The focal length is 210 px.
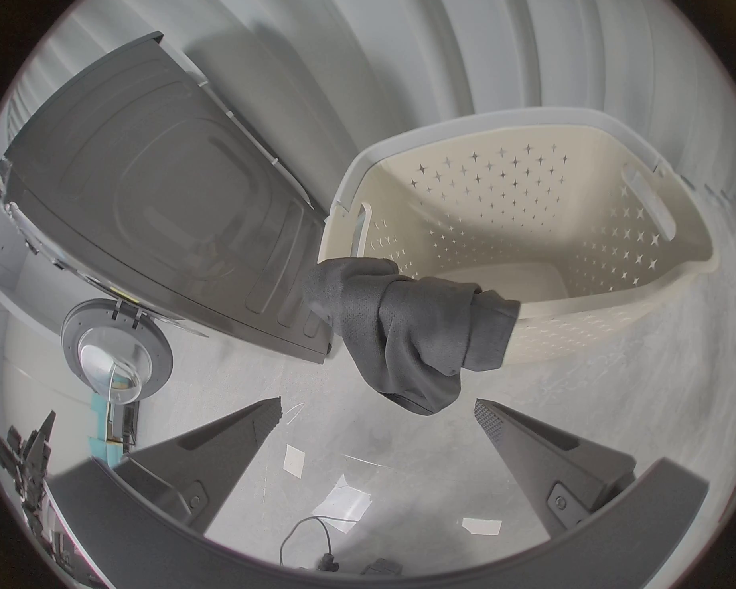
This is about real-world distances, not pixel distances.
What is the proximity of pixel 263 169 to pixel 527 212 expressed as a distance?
0.54 metres

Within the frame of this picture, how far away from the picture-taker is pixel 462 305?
12.4 centimetres

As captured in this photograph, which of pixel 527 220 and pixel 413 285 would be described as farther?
pixel 527 220

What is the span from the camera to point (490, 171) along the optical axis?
255 millimetres

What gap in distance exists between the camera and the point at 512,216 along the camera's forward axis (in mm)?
314

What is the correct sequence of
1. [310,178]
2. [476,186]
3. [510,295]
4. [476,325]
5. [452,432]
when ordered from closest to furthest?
1. [476,325]
2. [476,186]
3. [452,432]
4. [510,295]
5. [310,178]

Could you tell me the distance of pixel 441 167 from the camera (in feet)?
0.89

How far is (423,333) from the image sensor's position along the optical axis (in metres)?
0.12

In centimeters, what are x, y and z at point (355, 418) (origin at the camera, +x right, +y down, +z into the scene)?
(-3.2, 30.0, 45.3)

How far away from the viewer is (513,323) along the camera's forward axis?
120 millimetres

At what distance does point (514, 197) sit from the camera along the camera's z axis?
0.28m

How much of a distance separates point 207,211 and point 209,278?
11.6 cm

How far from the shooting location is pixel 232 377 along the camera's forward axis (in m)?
0.74

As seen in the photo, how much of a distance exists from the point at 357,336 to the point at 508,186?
330mm

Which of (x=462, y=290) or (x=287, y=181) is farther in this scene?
(x=287, y=181)

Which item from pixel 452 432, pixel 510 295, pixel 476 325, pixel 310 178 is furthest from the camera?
pixel 310 178

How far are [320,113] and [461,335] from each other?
626 mm

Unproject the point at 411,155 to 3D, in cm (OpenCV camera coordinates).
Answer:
(6.2, -20.3, 26.3)

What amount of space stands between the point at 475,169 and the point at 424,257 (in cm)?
22.1

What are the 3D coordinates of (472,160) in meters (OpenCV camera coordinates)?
(0.150, -0.195, 0.249)

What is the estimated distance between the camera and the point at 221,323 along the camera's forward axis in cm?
31.0

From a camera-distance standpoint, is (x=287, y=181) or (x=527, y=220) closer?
(x=527, y=220)

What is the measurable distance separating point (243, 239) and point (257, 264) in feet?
0.18
